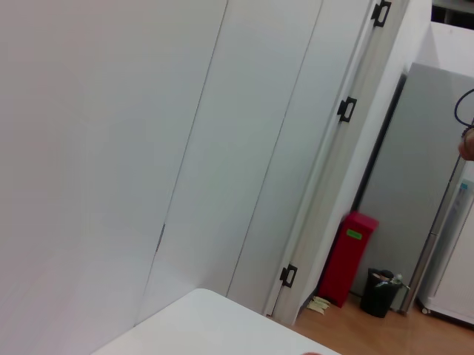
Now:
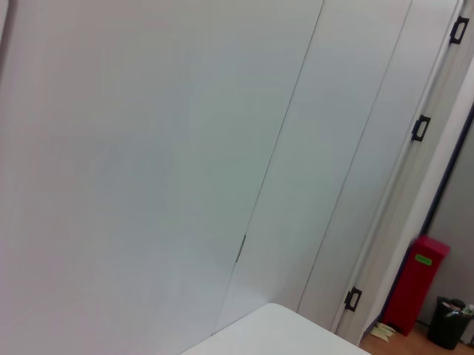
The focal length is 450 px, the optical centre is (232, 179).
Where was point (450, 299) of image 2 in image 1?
[380, 271]
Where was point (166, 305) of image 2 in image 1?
[77, 301]
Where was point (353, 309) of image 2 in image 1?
[290, 285]
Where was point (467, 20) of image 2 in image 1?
[389, 4]
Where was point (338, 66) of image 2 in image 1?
[254, 50]
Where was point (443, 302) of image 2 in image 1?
[373, 274]
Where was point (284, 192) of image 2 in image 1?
[205, 178]
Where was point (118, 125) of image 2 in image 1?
out of view
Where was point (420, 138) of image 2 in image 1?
[347, 119]
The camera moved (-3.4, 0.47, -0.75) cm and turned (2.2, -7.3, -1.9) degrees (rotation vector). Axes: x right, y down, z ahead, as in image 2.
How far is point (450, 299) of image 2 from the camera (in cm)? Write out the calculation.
Match in image 1: (380, 271)
Lens distortion: small
Without the rotation = (380, 271) rotated by (-2.2, 7.3, 1.9) degrees = (445, 301)
Disparity in x = 445 - 450 = -5 px, too small to triangulate
Depth ≈ 313.1 cm
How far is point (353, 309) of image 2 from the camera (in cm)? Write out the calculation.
Match in image 1: (290, 285)
Lens distortion: small
Without the rotation = (290, 285) rotated by (-2.2, 7.3, 1.9) degrees = (346, 309)
Disparity in x = 346 - 353 = -7 px, too small to triangulate
Depth ≈ 239.2 cm
